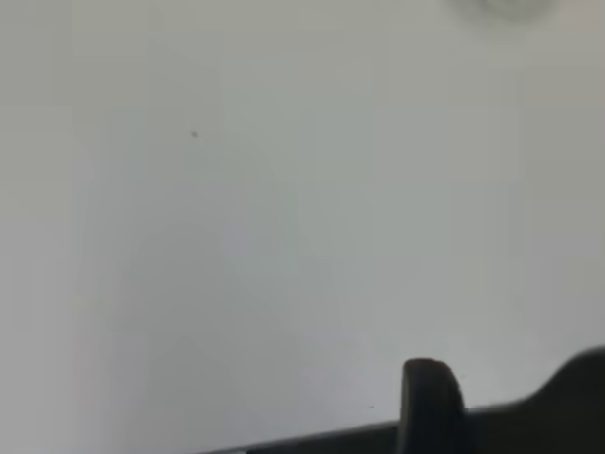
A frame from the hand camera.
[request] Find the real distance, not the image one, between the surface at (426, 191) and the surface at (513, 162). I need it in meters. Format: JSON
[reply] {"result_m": 0.07}
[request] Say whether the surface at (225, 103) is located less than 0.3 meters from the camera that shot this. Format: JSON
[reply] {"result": false}
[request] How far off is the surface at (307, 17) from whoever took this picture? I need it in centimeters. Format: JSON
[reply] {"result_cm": 60}
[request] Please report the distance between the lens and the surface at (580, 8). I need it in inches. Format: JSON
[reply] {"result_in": 23}
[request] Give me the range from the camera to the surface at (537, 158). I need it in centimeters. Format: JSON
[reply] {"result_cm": 53}
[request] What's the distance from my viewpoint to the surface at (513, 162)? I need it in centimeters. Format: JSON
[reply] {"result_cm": 53}
